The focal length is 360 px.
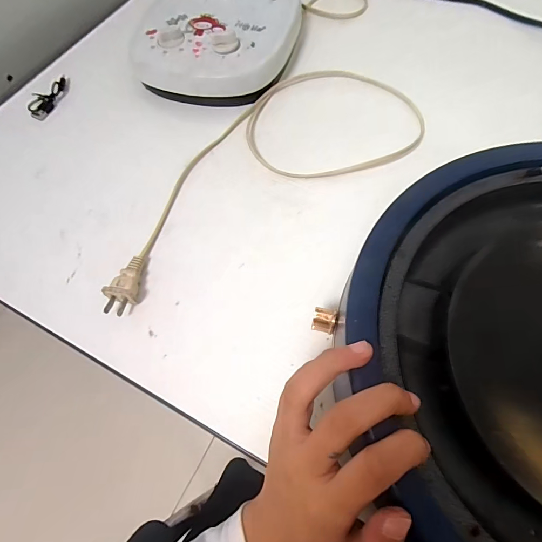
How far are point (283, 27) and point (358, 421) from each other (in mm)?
424

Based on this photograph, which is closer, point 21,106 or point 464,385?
point 464,385

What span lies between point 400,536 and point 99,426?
1.852 meters

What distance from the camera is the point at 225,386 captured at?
28.2 cm

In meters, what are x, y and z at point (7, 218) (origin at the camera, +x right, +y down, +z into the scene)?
(-0.267, -0.053, 0.359)

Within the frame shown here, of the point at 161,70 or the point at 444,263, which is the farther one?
the point at 161,70

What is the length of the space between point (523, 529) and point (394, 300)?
0.138 metres

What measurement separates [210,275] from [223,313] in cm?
3.7

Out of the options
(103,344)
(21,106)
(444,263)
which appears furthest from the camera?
(21,106)

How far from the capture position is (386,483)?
0.157m

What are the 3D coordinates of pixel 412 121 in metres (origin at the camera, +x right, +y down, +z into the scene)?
(0.152, -0.161, 0.382)

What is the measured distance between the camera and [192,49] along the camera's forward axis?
0.389 meters

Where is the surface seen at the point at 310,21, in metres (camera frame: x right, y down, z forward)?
(0.054, -0.337, 0.480)

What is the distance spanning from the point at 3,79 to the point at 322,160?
440 millimetres

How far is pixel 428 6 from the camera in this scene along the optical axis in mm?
484

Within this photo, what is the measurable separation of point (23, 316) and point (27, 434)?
56.03 inches

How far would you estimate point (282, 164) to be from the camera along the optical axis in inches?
14.63

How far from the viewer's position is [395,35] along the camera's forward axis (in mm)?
478

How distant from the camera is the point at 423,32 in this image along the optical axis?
474 millimetres

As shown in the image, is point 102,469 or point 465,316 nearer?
point 465,316

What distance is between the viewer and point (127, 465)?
1.802 metres

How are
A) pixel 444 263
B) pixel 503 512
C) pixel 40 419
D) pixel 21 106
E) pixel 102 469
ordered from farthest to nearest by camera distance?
pixel 102 469
pixel 40 419
pixel 21 106
pixel 444 263
pixel 503 512

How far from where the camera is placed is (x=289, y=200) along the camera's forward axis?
1.151 feet
